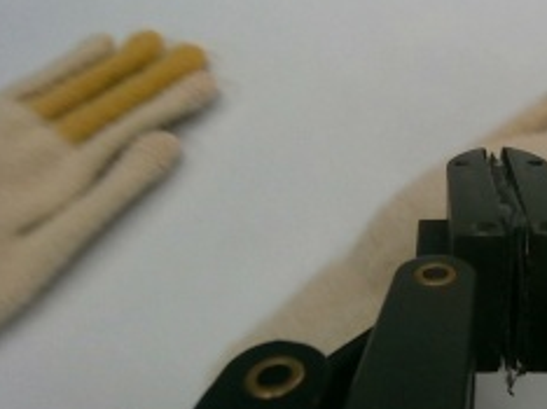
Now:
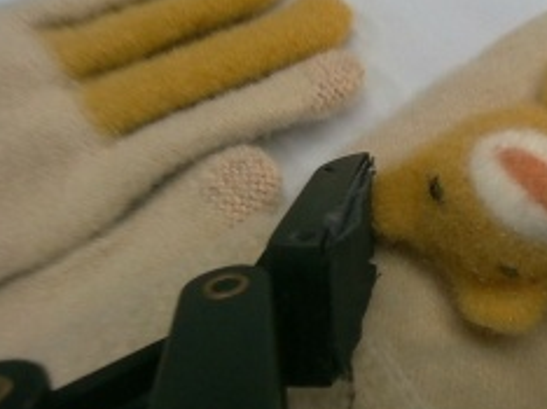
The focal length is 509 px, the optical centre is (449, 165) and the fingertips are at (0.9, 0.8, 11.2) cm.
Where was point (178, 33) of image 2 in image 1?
[102, 85]
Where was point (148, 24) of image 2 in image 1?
[83, 84]
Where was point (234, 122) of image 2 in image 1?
[146, 121]
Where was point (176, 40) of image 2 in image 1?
[101, 89]
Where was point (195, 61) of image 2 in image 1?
[116, 97]
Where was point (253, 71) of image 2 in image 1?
[151, 93]
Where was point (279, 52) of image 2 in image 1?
[164, 80]
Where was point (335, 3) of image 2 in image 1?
[192, 48]
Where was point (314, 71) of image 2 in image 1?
[186, 85]
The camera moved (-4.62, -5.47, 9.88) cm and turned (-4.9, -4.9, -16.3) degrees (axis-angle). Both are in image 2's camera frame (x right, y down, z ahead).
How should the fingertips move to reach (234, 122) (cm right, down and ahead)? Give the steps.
Match in image 1: (146, 121)
Lens distortion: small
Corrected for the turn = (146, 121) rotated by (4.9, 4.9, 16.3) degrees = (226, 5)
Parallax in y = 5 − 122 = -117 px
Pixels from centre = 5 − 165 = -160 px
Depth = (focal length × move down − pixels from centre × move ahead) ÷ parallax = (509 × (-5.47) − (-160) × 9.88) ÷ (-117) = (-2784.23 − (-1580.8)) ÷ (-117) = -1203.43 ÷ (-117) = 10.3 cm
Right of the camera = (x − centre x) × depth ÷ focal length = (234 − 449) × 10.3 ÷ 509 = -4.4 cm
Down from the camera = (y − centre y) × depth ÷ focal length = (122 − 165) × 10.3 ÷ 509 = -0.9 cm
Offset = (right, down, depth) − fingertips = (-4.4, -0.9, 10.3) − (0.9, 0.8, 11.2) = (-5.3, -1.7, -0.9) cm
Between the fingers? no
